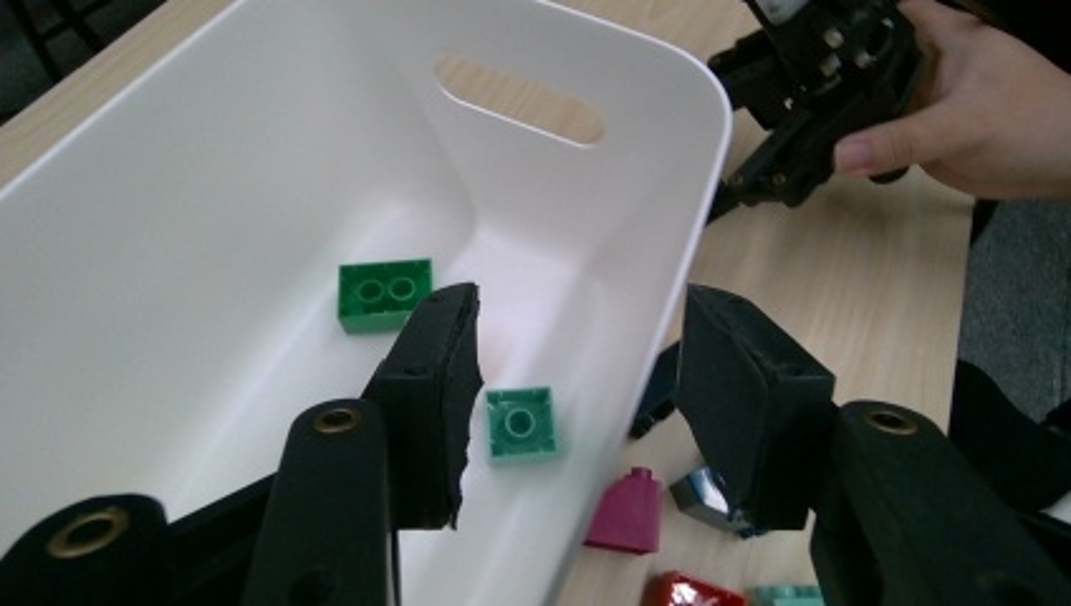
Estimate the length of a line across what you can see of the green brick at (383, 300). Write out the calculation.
Real span ≈ 3.6 cm
Edge pixels: (383, 263), (383, 332)
Span in the image = 332 − 263 = 69 px
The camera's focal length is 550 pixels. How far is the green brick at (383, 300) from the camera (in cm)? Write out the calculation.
Depth = focal length × real span ÷ span in the image = 550 × 3.6 ÷ 69 = 28.7 cm
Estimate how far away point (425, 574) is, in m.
0.24
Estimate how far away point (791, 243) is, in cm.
33.7
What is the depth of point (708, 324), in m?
0.09
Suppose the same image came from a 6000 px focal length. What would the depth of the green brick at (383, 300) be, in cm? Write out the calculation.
Depth = focal length × real span ÷ span in the image = 6000 × 3.6 ÷ 69 = 313.0 cm
